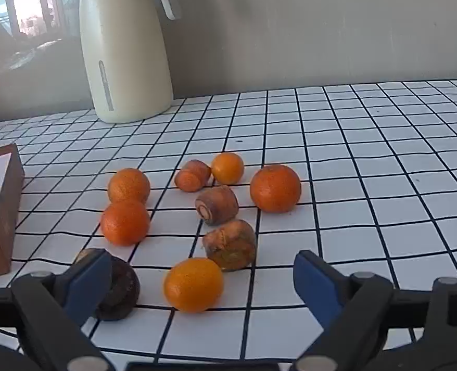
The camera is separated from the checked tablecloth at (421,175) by 34.4 centimetres.
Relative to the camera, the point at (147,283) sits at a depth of 26.6 centimetres.
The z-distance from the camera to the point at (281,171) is 31.8 centimetres.
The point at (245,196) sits 35.7 centimetres from the camera.
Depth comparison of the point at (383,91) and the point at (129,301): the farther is the point at (383,91).
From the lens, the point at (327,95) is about 59.4 centimetres away.
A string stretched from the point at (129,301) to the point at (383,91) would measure 52.2 centimetres.
